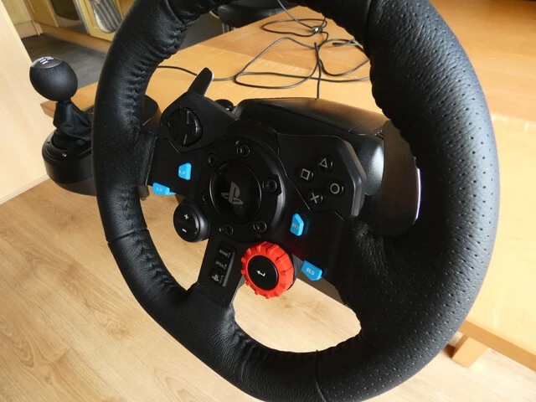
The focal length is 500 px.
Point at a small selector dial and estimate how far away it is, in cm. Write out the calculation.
Location: (268, 270)
Opposite edges: (252, 247), (283, 292)
Size in pixels = sqrt((283 - 252)^2 + (292 - 247)^2) = 55 px
Physical size ≈ 3.1 cm
Depth = focal length * physical size / size in pixels = 500 * 3.1 / 55 = 28.2 cm
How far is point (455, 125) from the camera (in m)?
0.217
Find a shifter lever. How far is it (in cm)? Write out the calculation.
Location: (74, 126)
Opposite edges: (47, 56), (94, 193)
Size in pixels = sqrt((94 - 47)^2 + (193 - 56)^2) = 145 px
Physical size ≈ 17.1 cm
Depth = focal length * physical size / size in pixels = 500 * 17.1 / 145 = 59.0 cm
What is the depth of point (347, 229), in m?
0.262
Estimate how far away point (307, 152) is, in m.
0.268
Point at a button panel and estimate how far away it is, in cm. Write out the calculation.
Location: (324, 172)
Opposite edges: (285, 134), (360, 208)
Size in pixels = sqrt((360 - 285)^2 + (208 - 134)^2) = 105 px
Physical size ≈ 5.6 cm
Depth = focal length * physical size / size in pixels = 500 * 5.6 / 105 = 26.7 cm
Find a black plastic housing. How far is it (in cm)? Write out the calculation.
Location: (80, 156)
Opposite edges: (50, 177), (159, 109)
Size in pixels = sqrt((159 - 50)^2 + (177 - 109)^2) = 128 px
Physical size ≈ 15.4 cm
Depth = focal length * physical size / size in pixels = 500 * 15.4 / 128 = 60.2 cm
